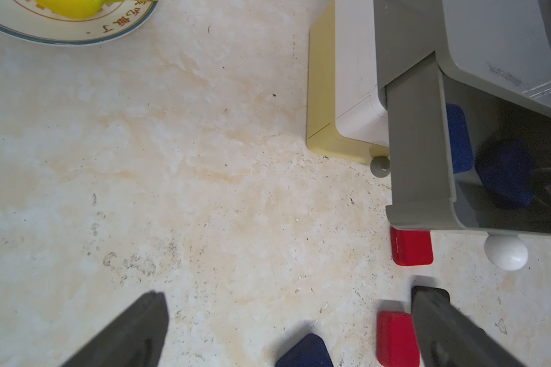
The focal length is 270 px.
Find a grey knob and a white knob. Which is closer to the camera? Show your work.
Grey knob: at (381, 162), depth ≈ 35.9 cm
White knob: at (504, 247), depth ≈ 21.5 cm
Depths: 21.5 < 35.9
Closer: white knob
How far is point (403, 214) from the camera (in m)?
0.20
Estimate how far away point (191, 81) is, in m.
0.33
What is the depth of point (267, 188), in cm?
33.5
